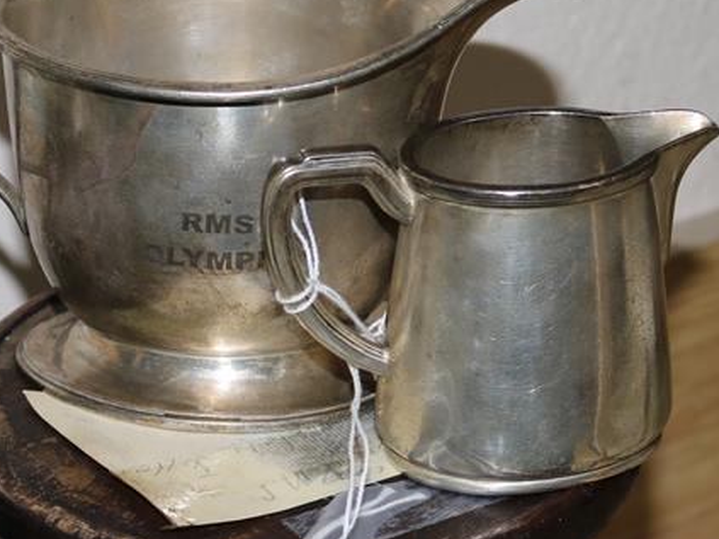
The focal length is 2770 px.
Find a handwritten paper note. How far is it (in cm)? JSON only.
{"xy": [216, 463], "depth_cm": 63.5}
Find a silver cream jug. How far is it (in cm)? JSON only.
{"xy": [198, 138], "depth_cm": 60.6}
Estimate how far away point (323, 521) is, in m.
0.62
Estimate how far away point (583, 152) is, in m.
0.64
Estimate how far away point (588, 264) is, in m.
0.60
